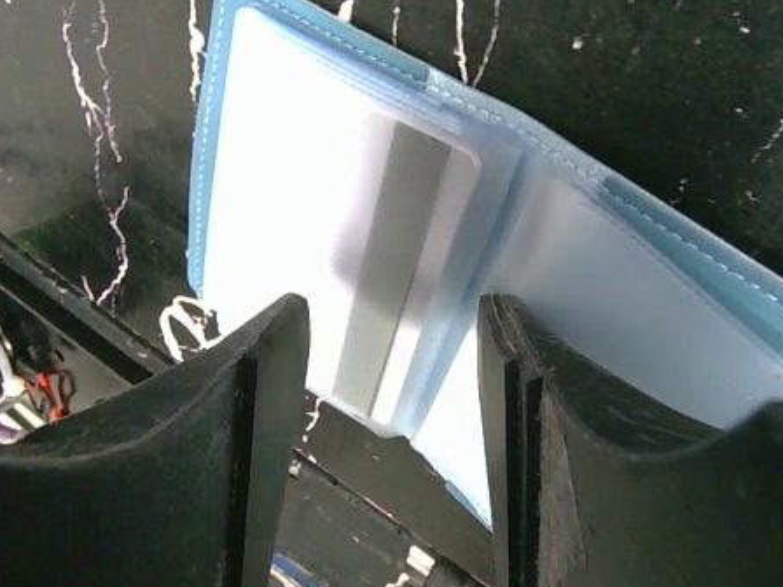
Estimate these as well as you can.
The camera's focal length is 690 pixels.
fingertip-to-card holder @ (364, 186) lateral offset ... 0.6 centimetres to the left
fingertip plane to the card holder ... 2.1 centimetres
